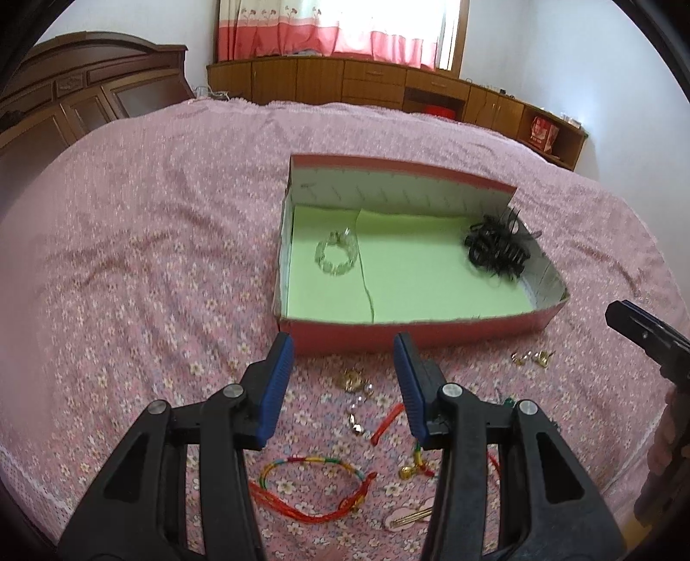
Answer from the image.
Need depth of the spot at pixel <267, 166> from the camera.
Depth: 386 millimetres.
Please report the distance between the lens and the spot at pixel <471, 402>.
Depth: 66 millimetres.
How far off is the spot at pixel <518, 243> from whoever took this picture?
It's roughly 253 millimetres from the lens.
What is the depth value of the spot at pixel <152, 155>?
Somewhere near 407 millimetres.
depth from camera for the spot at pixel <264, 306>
Approximately 213 millimetres.
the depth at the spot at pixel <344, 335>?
Around 168 millimetres.
